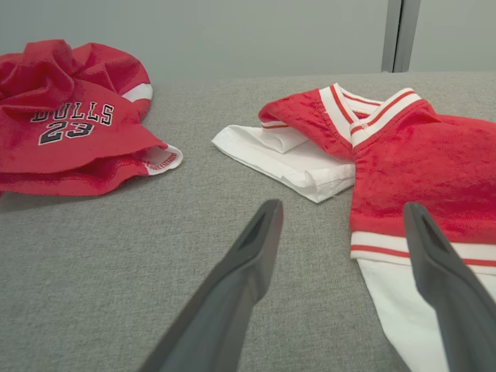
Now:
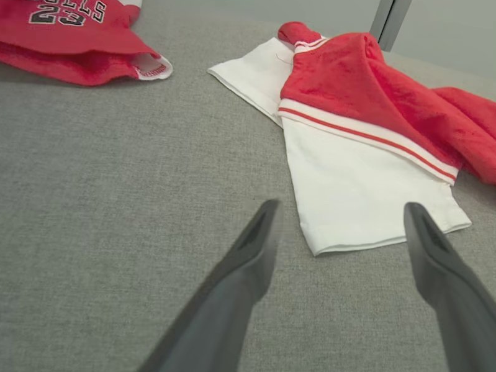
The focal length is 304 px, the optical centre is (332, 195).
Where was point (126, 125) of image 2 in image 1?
[140, 230]
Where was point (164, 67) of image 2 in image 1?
[174, 155]
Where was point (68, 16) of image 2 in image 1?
[76, 128]
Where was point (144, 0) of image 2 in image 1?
[154, 90]
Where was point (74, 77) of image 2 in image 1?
[85, 189]
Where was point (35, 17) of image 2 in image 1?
[44, 138]
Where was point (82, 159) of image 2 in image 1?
[96, 281]
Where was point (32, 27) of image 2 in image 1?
[41, 148]
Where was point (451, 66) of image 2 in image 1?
[478, 65]
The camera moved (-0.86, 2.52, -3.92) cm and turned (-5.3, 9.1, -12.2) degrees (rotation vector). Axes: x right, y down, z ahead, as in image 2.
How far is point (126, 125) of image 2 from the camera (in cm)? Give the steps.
Same point in image 1: (140, 230)
Lens distortion: small
Without the rotation = (140, 230) rotated by (5.3, -9.1, 12.2) degrees = (64, 152)
Shift in x = 64 - 126 = -62 px
Pixels from centre = 64 - 332 = -268 px
Depth = (focal length · move right - pixels from centre · move ahead) / shift = (304 · (-0.86) - (-268) · (-3.92)) / (-62) = (-261.44 - 1050.56) / (-62) = -1312 / (-62) = 21.2 cm
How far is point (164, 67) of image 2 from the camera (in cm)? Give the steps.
Same point in image 1: (174, 155)
Lens distortion: small
Without the rotation = (174, 155) rotated by (5.3, -9.1, 12.2) degrees = (120, 78)
Shift in x = 120 - 164 = -44 px
Pixels from centre = 120 - 332 = -212 px
Depth = (focal length · move right - pixels from centre · move ahead) / shift = (304 · (-0.86) - (-212) · (-3.92)) / (-44) = (-261.44 - 831.04) / (-44) = -1092.48 / (-44) = 24.8 cm
